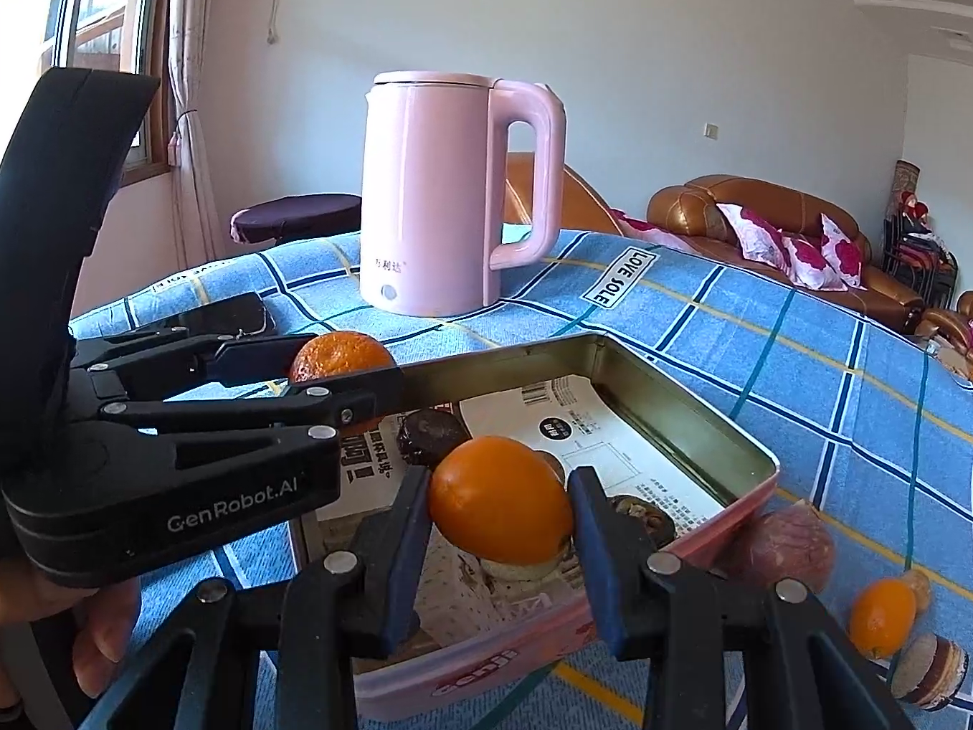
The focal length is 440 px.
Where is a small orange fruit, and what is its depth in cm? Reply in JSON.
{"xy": [497, 503], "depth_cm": 10.4}
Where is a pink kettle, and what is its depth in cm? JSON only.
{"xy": [434, 253], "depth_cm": 36.4}
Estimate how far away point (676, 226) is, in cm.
213.4
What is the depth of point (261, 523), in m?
0.084
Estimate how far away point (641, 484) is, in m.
0.220
